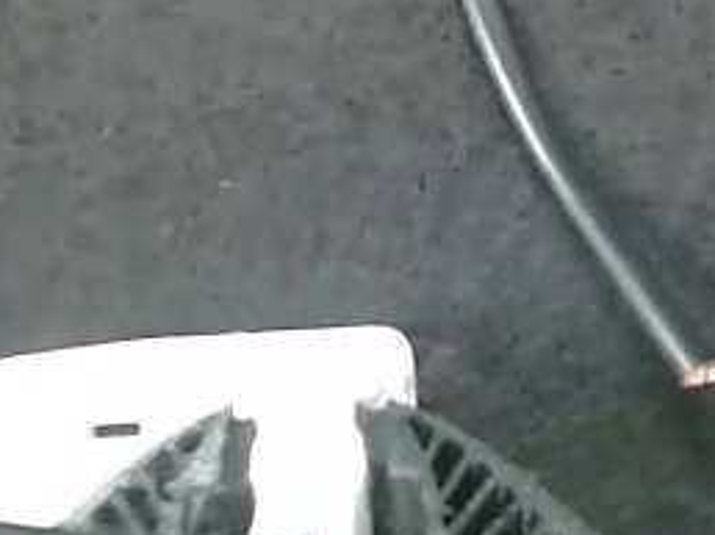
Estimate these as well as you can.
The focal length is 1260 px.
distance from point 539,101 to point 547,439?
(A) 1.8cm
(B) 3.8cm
B
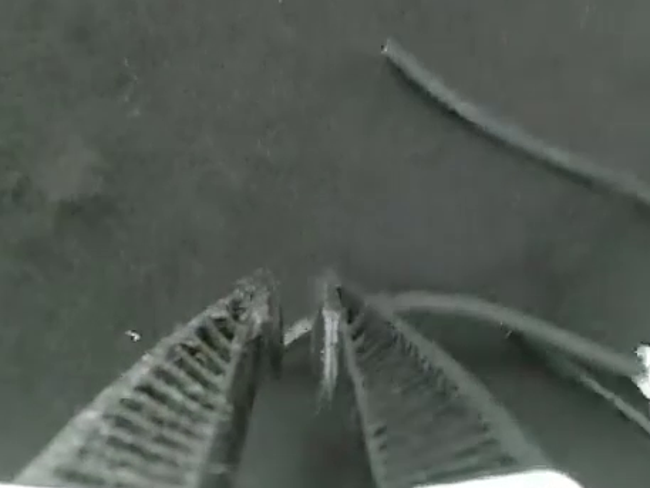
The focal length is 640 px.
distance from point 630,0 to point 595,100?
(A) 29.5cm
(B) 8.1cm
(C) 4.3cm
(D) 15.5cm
C
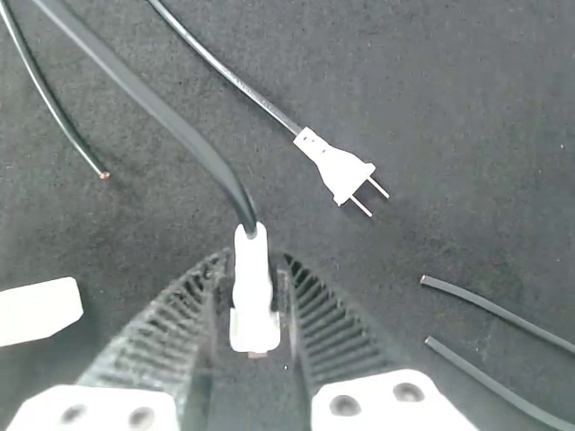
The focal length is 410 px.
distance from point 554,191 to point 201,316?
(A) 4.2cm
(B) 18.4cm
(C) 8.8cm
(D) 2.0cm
B
